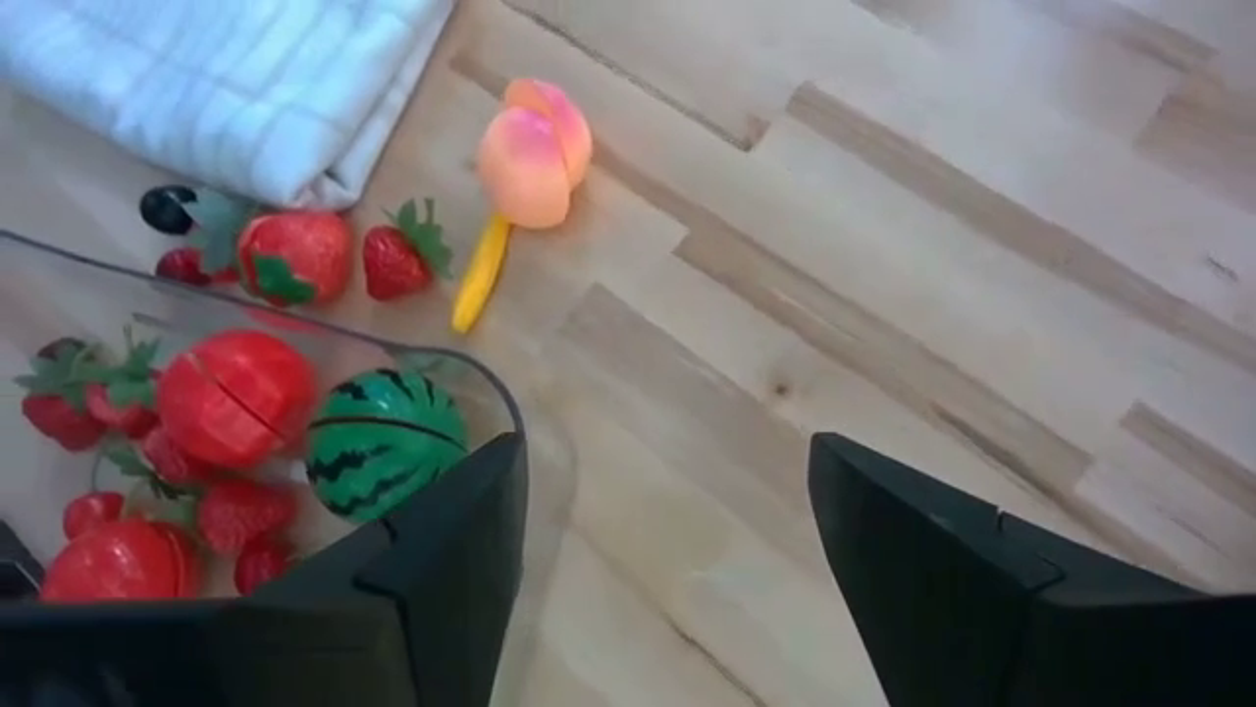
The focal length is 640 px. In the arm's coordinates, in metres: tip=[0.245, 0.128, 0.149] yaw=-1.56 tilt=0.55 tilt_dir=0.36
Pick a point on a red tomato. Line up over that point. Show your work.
Red tomato: at (238, 389)
Going straight down, the gripper lands at: (732, 453)
Gap right in the image ≈ -0.187 m
Gap up in the image ≈ 0.023 m
Image right, in the arm's axes = (cos(yaw), sin(yaw)) = (cos(-1.56), sin(-1.56)) = (0.011, -1.000)
Image up, in the arm's axes = (-sin(yaw), cos(yaw)) = (1.000, 0.011)
Move = gap right · image right + gap up · image up = -0.187 · (0.011, -1.000) + 0.023 · (1.000, 0.011) = (0.021, 0.187) m
New position = tip + move = (0.245, 0.128) + (0.021, 0.187) = (0.266, 0.315) m
Length of the move = √(0.021² + 0.187²) = 0.188 m
Lined up before the move (within 0.02 m)? 0.188 ≥ 0.02, so no
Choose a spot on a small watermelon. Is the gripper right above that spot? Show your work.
Small watermelon: at (385, 440)
Going straight down, the gripper lands at: (732, 453)
Gap right in the image ≈ -0.120 m
Gap up in the image ≈ 0.003 m
Image right, in the arm's axes = (cos(yaw), sin(yaw)) = (cos(-1.56), sin(-1.56)) = (0.011, -1.000)
Image up, in the arm's axes = (-sin(yaw), cos(yaw)) = (1.000, 0.011)
Move = gap right · image right + gap up · image up = -0.120 · (0.011, -1.000) + 0.003 · (1.000, 0.011) = (0.002, 0.120) m
New position = tip + move = (0.245, 0.128) + (0.002, 0.120) = (0.247, 0.248) m
Length of the move = √(0.002² + 0.120²) = 0.120 m
Lined up (within 0.02 m)? 0.120 ≥ 0.02, so no
